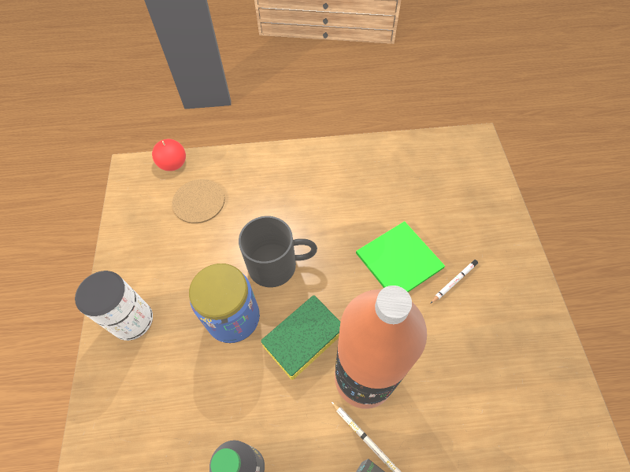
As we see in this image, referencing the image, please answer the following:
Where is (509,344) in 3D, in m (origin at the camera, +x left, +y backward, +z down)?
(-0.298, -0.665, 0.166)

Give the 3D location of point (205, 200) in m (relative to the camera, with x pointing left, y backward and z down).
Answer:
(0.202, -0.800, -0.064)

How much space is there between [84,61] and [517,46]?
235.8cm

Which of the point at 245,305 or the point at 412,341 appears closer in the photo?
the point at 412,341

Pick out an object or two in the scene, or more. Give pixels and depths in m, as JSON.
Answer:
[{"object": "mug", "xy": [269, 246], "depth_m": 0.751}, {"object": "tile", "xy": [400, 258], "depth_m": 0.730}, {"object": "coaster", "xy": [198, 200], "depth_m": 0.800}, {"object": "jar", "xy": [224, 303], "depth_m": 0.579}]

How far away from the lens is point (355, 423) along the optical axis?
60.8cm

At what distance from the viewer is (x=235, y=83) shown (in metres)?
2.260

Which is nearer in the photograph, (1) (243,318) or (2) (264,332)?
(1) (243,318)

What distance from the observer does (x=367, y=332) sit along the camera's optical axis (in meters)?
0.404

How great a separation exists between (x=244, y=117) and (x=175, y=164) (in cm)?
140.9

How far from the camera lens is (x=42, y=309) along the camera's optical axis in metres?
1.664

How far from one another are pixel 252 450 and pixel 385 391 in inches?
6.85

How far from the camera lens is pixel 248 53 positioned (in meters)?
2.377

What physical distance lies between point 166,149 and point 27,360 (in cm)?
124.6

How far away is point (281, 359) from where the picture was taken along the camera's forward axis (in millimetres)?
627

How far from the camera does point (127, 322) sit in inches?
24.62

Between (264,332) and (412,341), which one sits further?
(264,332)

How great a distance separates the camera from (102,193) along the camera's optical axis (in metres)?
1.929
